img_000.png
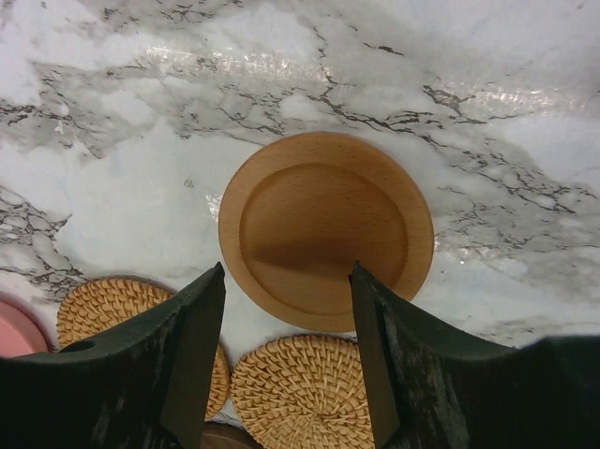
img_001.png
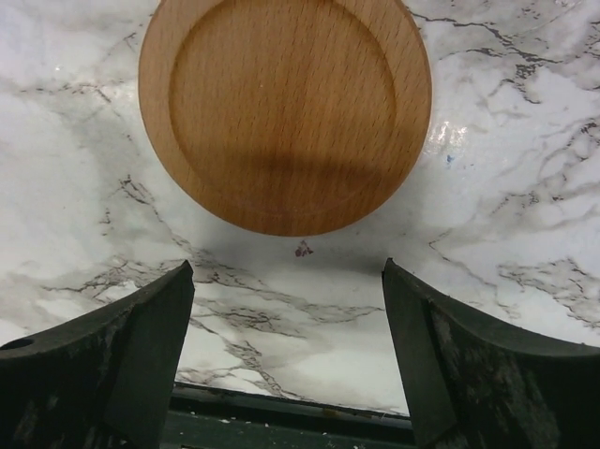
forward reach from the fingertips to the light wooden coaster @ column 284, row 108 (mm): 20
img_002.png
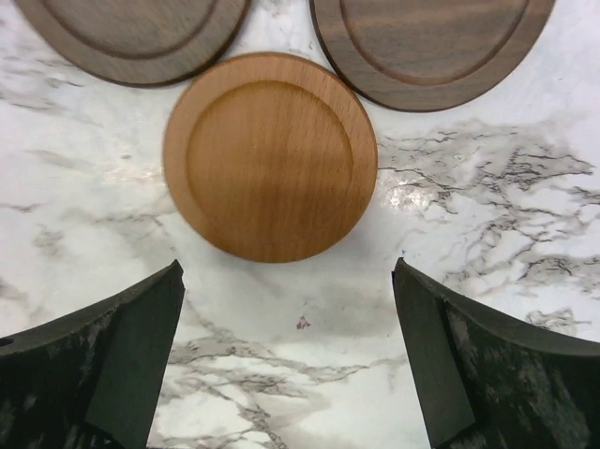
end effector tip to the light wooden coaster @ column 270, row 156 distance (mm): 50
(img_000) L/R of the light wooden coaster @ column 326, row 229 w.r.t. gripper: right
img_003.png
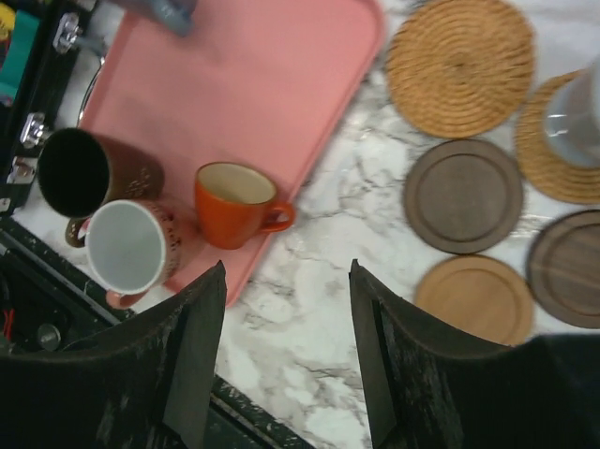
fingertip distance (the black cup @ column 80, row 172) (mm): 239
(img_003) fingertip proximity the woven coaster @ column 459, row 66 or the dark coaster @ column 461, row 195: dark coaster
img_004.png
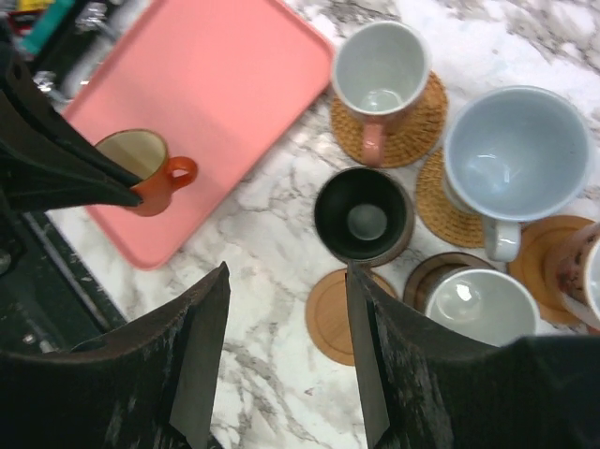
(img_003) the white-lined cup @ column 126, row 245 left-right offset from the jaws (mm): 129 left
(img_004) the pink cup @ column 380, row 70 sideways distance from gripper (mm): 71 right
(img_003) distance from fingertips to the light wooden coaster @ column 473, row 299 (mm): 205
